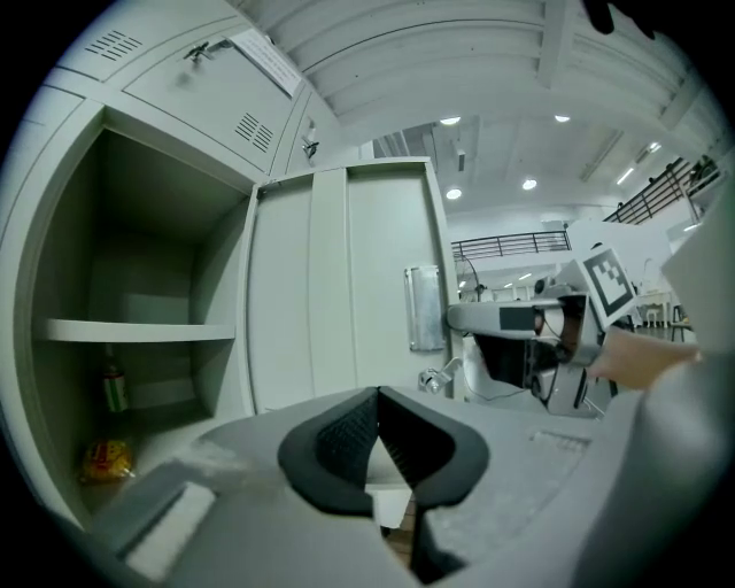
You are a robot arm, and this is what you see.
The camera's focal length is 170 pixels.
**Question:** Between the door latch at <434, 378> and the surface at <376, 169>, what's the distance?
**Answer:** 10.3 inches.

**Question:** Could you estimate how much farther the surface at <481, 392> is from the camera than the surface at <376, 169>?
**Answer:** 54.8 inches.

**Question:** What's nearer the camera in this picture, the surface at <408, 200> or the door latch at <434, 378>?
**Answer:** The door latch at <434, 378>.

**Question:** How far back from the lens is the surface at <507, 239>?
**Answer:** 180.6 inches.

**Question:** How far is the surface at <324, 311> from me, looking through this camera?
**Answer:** 7.3 inches.

